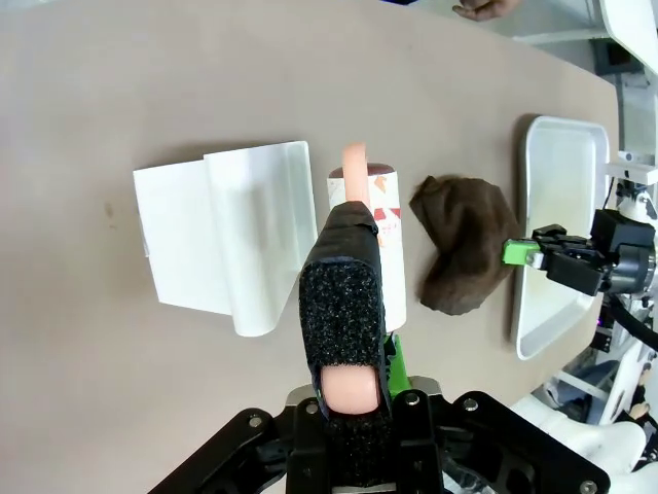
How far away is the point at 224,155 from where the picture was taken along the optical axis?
184 mm

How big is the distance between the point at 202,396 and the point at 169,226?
16.3cm

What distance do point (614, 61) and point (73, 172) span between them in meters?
3.631

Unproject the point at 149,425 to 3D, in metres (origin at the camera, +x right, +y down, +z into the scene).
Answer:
(-0.171, 0.146, 0.290)

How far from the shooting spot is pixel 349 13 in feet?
0.927

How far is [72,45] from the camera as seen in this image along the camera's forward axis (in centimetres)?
18.5

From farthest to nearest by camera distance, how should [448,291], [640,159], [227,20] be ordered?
[640,159], [448,291], [227,20]

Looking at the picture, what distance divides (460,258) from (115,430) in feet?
1.233

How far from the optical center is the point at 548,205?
51.2cm

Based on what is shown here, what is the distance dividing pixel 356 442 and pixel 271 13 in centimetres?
30.3

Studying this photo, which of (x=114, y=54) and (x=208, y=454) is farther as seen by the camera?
(x=114, y=54)

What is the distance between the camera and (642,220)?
11.51 inches

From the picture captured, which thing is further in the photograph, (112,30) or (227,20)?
(227,20)

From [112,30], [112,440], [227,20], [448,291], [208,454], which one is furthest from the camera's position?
[448,291]

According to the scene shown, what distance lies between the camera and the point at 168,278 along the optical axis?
0.833 ft

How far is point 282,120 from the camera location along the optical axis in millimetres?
283

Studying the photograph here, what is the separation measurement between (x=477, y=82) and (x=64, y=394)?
0.528 m

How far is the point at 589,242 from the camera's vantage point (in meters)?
0.326

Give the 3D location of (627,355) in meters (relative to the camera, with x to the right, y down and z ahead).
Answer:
(1.637, 0.504, 1.595)

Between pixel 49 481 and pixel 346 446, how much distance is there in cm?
36.4

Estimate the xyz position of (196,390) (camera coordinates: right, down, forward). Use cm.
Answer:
(-12.6, 11.2, 30.6)

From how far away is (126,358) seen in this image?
26.7 cm
